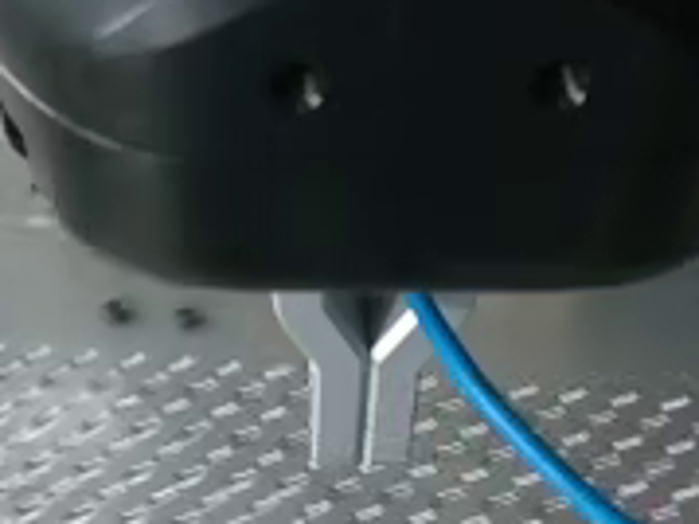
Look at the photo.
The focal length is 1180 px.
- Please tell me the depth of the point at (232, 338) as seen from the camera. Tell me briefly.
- The camera is separated from the point at (232, 338) by 49.3 cm.
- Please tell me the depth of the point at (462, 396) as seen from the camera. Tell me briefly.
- The camera is separated from the point at (462, 396) by 48.0 cm.
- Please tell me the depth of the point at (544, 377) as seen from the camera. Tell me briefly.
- The camera is separated from the point at (544, 377) by 48.7 cm.
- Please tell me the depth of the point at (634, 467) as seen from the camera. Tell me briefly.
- The camera is separated from the point at (634, 467) by 46.4 cm.
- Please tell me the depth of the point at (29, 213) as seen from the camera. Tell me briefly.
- The camera is separated from the point at (29, 213) by 52.8 cm.
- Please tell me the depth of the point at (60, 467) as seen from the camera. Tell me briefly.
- The camera is separated from the point at (60, 467) by 45.4 cm.
